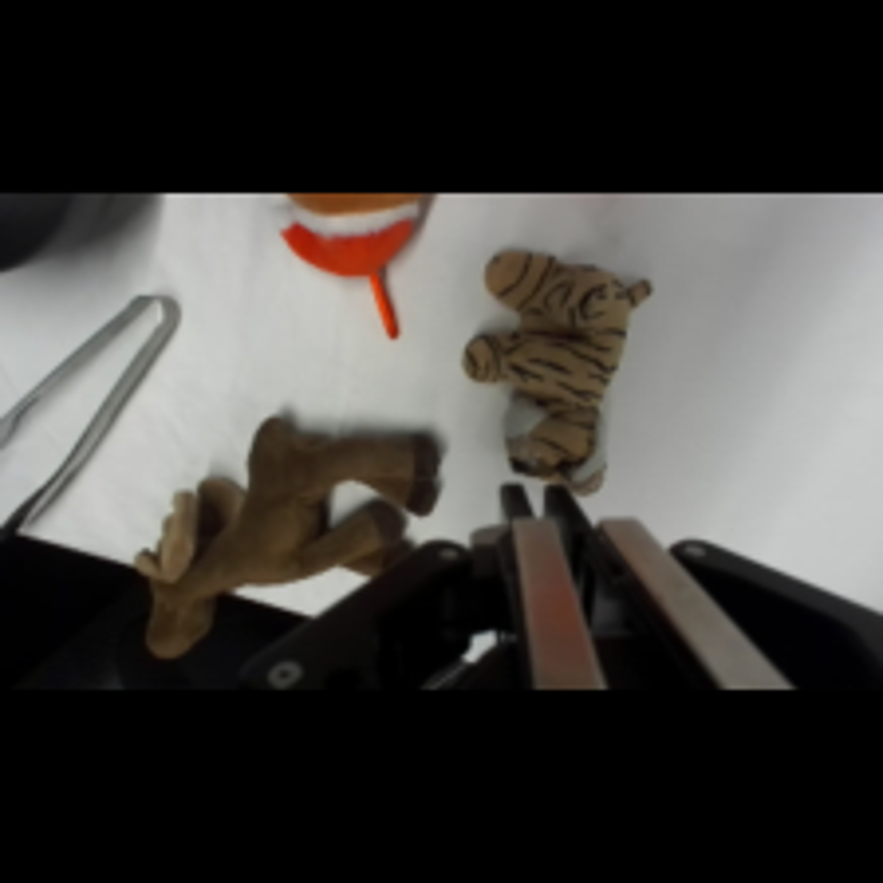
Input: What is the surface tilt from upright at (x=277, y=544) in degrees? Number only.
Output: 88
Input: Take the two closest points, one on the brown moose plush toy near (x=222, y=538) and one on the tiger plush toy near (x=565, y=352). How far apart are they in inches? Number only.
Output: 2
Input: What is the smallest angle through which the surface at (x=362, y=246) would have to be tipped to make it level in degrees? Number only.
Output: 47
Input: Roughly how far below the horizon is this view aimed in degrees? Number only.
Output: 72
